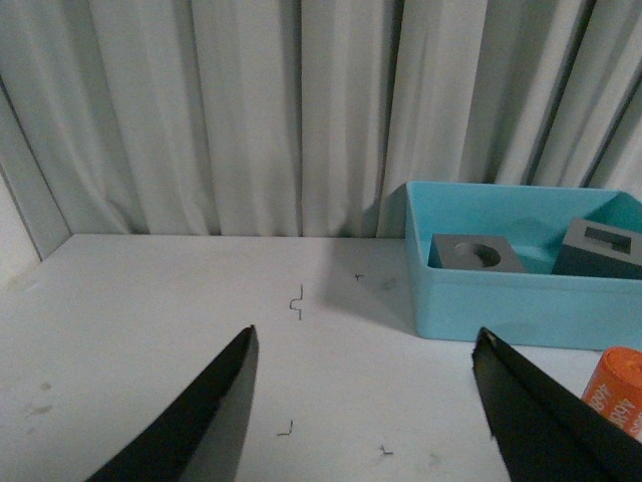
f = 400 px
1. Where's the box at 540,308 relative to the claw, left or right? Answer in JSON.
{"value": "right"}
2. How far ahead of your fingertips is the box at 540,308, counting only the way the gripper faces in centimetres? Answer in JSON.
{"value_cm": 24.8}
